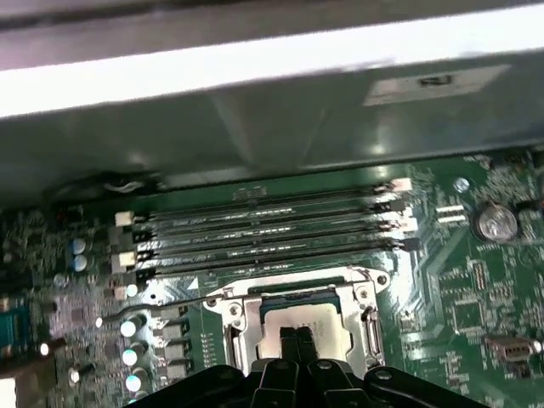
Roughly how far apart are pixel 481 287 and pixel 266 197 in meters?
0.129

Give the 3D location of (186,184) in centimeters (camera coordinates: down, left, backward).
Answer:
(-1.3, 4.7, -18.5)

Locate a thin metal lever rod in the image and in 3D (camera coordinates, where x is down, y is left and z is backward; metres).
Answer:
(161, 306), at (0.053, 0.060, -0.181)

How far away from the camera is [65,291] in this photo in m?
0.184

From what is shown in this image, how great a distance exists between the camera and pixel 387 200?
0.182m

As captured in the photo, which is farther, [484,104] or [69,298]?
[69,298]

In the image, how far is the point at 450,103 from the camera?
0.315ft

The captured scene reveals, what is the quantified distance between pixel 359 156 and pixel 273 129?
0.077 metres

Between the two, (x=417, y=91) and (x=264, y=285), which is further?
(x=264, y=285)

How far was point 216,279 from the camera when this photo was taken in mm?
184

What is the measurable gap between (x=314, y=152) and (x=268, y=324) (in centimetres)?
9.2

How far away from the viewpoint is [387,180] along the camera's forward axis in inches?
7.33

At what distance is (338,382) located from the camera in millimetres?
99

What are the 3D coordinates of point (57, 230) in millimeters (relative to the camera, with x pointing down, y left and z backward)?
(13, 120, -186)

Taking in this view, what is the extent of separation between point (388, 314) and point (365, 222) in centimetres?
5.2

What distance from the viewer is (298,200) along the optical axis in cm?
18.5

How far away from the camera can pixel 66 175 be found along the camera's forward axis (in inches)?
5.31
